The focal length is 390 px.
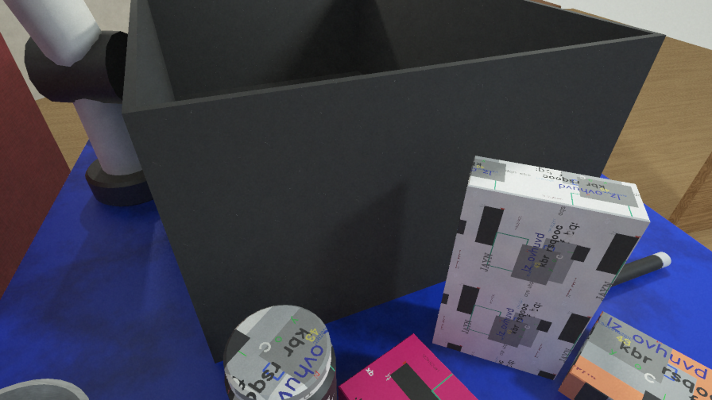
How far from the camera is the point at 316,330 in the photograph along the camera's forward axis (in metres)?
0.236

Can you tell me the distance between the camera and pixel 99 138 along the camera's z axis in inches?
17.55

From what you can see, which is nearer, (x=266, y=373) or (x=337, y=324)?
(x=266, y=373)

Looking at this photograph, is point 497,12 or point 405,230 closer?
point 405,230

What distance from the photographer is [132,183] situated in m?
0.467

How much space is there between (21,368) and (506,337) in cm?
38.7

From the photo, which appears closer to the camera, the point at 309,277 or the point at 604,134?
the point at 309,277

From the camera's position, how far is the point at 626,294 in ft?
1.257

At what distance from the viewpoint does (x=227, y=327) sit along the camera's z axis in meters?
0.302

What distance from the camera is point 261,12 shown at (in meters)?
0.732

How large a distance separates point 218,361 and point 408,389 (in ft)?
0.522

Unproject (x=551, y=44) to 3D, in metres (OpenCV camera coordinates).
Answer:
(0.206, -0.164, 0.413)

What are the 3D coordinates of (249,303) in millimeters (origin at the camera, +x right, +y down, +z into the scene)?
(-81, 79, 297)

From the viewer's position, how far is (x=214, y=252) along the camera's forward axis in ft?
0.844

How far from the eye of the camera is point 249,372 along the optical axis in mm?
214

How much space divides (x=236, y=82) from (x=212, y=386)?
0.627 metres

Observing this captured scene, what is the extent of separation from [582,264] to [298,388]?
0.184 metres
